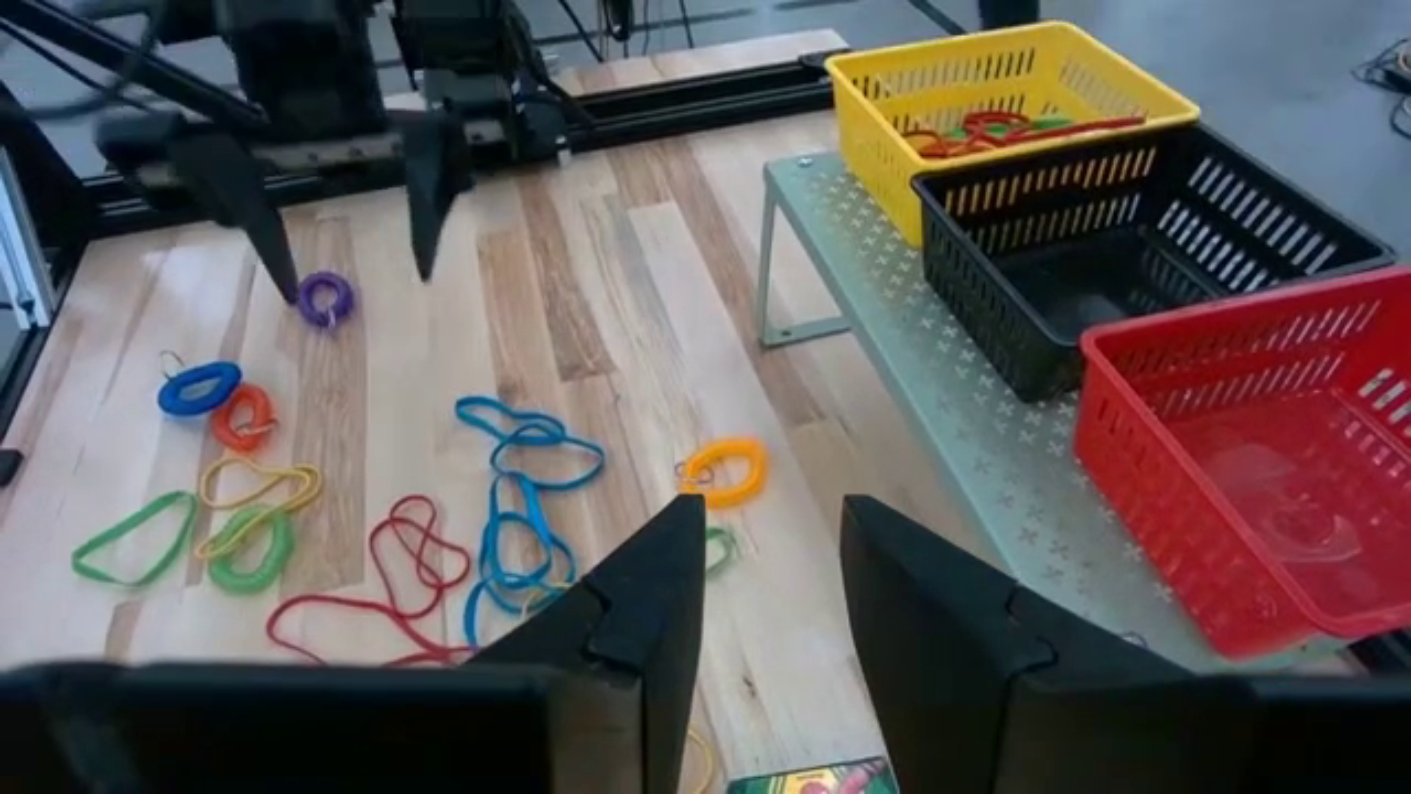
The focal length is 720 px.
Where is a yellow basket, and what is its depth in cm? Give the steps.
Location: (1037, 69)
Edge pixels: (846, 165), (1105, 48)
Span in pixels = √((1105 - 846)² + (165 - 48)²) = 284 px
True span ≈ 15.4 cm
Depth = focal length × true span / span in pixels = 720 × 15.4 / 284 = 39.0 cm
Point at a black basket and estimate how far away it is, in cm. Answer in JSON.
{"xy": [1110, 230], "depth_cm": 36.7}
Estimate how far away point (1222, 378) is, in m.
0.278
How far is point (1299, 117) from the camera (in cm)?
237.7
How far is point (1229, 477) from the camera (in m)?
0.278
